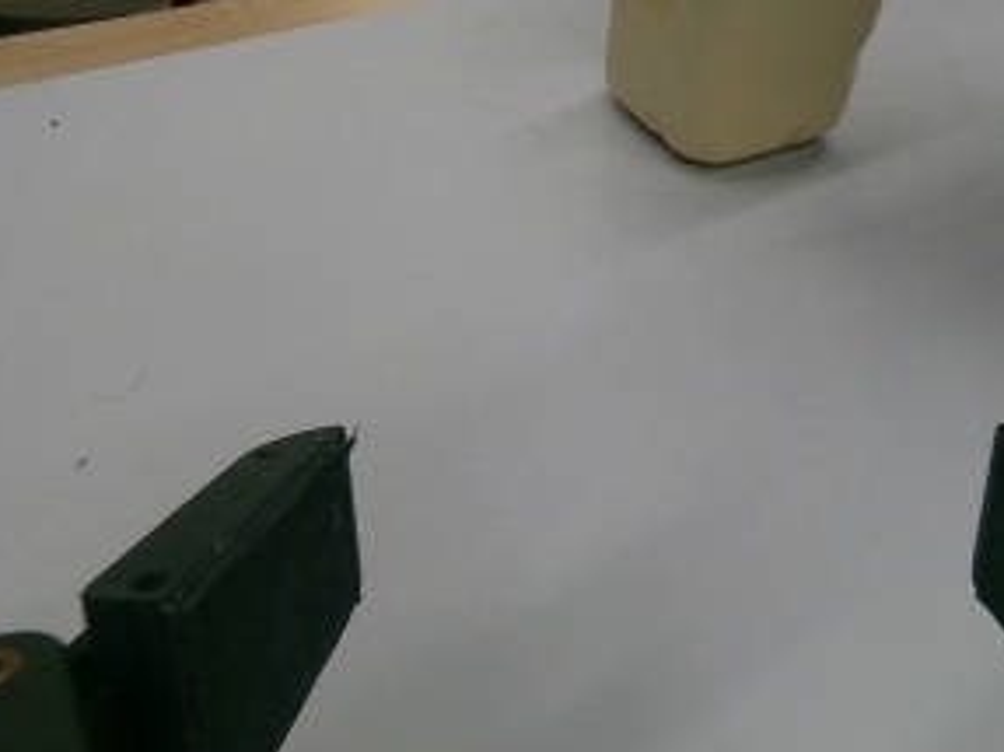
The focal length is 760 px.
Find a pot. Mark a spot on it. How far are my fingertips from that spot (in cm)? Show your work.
Where the fingertips would meet: pixel (653, 470), depth ≈ 11.4 cm
Pot: pixel (746, 71), depth ≈ 26.4 cm
Ahead = object depth - fingertip depth = 26.4 - 11.4 = 15.0 cm
Right of the fingertips ≈ 4.6 cm
Down from the fingertips ≈ -12.9 cm
Distance = √(ahead² + right² + down²) = √(15.0² + 4.6² + (-12.9)²) = 20.3 cm
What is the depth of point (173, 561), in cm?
6.4
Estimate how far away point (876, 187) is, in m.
0.301
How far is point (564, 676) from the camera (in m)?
0.167
